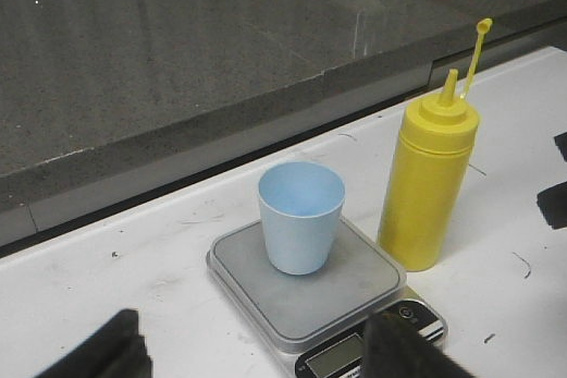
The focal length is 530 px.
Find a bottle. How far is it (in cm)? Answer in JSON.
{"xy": [440, 122], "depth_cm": 43.3}
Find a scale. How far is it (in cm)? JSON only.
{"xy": [309, 318], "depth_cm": 45.1}
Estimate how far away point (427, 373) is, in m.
0.09
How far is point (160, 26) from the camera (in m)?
0.76
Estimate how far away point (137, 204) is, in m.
0.64
